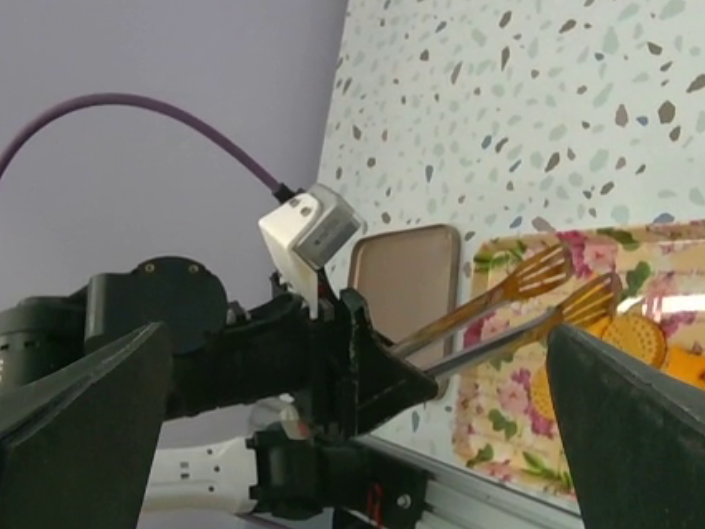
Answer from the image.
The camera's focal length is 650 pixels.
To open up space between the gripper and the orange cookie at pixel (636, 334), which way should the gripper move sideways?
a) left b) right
a)
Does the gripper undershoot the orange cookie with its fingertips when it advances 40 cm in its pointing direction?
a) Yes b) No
b)
